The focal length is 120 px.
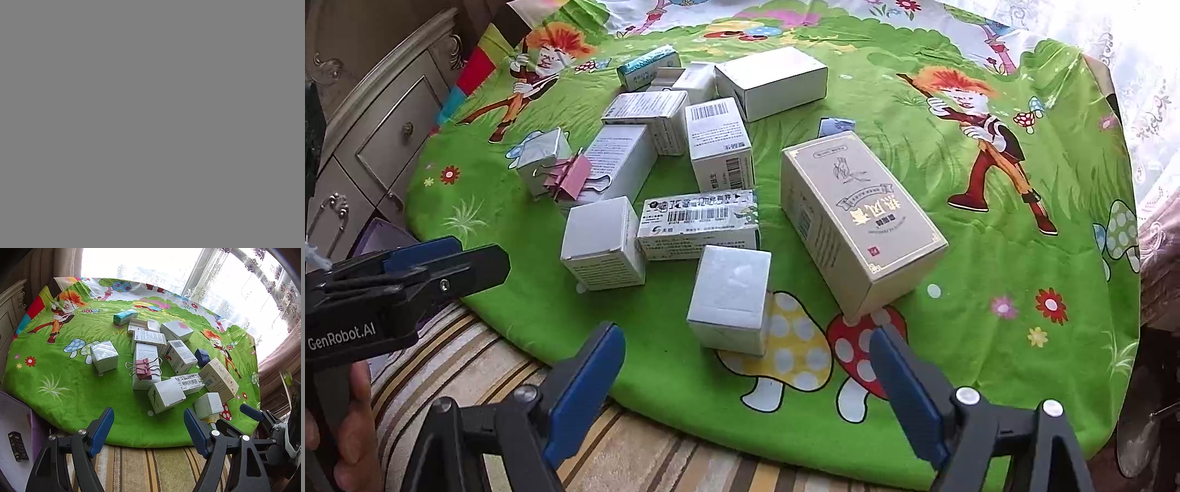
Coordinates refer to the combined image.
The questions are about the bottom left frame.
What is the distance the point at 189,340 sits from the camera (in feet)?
1.116

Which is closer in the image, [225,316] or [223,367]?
[223,367]

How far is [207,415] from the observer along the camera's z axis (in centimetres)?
17.5

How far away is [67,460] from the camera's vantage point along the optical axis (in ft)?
0.321

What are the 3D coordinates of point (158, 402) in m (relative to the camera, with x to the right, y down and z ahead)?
(0.015, 0.037, 0.170)

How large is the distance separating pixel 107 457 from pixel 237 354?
0.555 meters

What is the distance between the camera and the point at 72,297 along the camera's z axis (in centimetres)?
28.2

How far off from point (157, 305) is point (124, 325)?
0.253m

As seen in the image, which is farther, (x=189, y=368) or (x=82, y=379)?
(x=189, y=368)

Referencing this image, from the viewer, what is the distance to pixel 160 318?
37.9 cm

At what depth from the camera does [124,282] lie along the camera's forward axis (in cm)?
43.3

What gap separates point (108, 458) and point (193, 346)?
1.156ft

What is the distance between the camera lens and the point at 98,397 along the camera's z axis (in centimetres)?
17.7

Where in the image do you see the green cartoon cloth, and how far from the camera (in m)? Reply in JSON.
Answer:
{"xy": [113, 394], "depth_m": 0.188}

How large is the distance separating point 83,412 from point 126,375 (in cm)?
10.1

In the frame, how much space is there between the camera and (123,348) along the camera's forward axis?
248 millimetres

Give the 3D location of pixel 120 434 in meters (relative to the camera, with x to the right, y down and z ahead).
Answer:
(-0.040, 0.082, 0.150)

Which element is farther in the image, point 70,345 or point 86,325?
point 86,325
